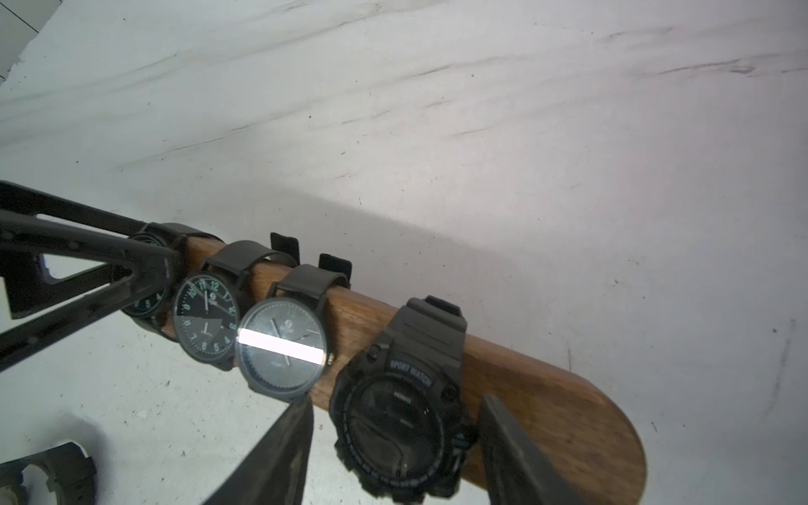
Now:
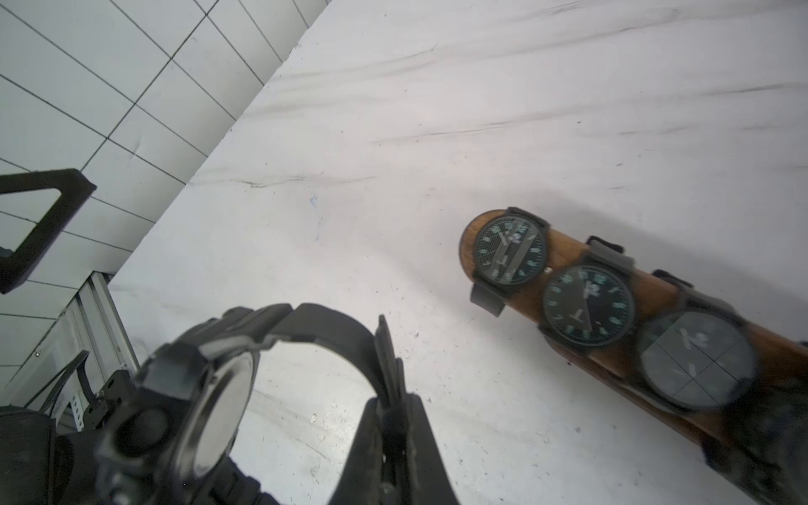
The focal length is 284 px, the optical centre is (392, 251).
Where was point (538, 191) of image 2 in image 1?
[278, 192]
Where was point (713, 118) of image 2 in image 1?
[407, 99]
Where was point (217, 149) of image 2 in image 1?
out of view
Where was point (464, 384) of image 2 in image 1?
[215, 421]
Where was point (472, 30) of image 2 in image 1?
[215, 31]
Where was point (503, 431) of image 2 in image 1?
hidden
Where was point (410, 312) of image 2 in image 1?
[157, 358]
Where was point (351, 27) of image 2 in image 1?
[88, 36]
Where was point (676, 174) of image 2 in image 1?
[383, 154]
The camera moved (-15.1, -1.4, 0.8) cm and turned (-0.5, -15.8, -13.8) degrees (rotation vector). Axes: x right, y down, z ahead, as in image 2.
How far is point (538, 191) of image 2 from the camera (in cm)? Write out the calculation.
In image 1: (278, 192)
Lens distortion: small
Without the rotation = (278, 192) rotated by (0.5, 15.8, 13.8) degrees = (377, 178)
Parallax in x = 377 − 538 = -161 px
Pixels from centre = 377 − 392 = -15 px
Depth = (focal length × move right − pixels from centre × move ahead) ÷ parallax = (284 × (-15.1) − (-15) × 0.8) ÷ (-161) = (-4288.4 − (-12)) ÷ (-161) = -4276.4 ÷ (-161) = 26.6 cm
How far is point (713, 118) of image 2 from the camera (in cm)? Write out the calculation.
In image 1: (407, 99)
Lens distortion: small, but non-square pixels can throw off triangulation
Estimated depth ≈ 23.2 cm
